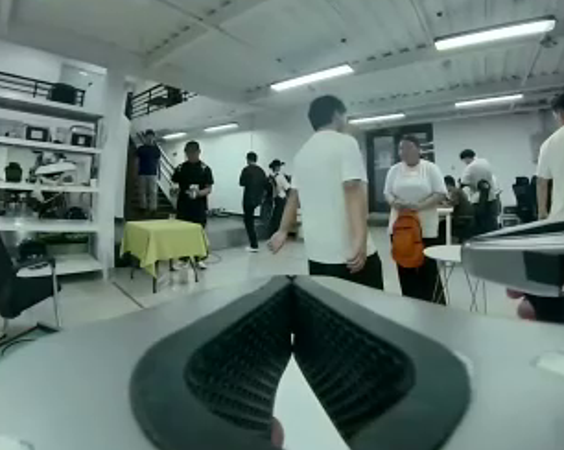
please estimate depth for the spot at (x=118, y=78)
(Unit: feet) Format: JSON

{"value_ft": 10.2}

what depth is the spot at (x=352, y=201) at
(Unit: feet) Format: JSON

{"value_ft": 4.4}

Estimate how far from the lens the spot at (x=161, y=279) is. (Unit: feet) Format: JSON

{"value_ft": 10.5}

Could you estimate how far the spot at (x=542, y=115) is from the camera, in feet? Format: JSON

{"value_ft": 13.5}

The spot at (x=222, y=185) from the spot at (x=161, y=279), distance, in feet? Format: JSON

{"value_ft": 10.4}

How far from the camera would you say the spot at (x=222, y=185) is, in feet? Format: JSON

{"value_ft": 19.7}

